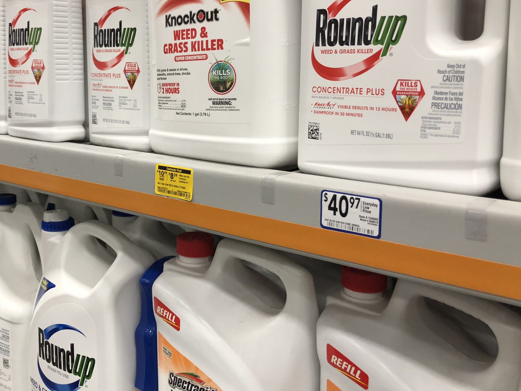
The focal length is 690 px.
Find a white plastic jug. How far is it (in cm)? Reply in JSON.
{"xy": [1, 298], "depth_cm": 90.9}
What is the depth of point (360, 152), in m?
0.573
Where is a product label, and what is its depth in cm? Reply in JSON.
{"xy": [376, 68], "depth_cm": 56.0}
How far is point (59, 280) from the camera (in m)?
0.821
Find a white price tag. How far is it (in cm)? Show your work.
Pixel: (351, 213)
Opposite edges: (321, 205), (380, 221)
Size in pixels = sqrt((380 - 321)^2 + (221 - 205)^2) = 61 px
True size: about 4.8 cm
Depth = focal length * true size / size in pixels = 690 * 4.8 / 61 = 54.3 cm
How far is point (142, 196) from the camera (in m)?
0.690
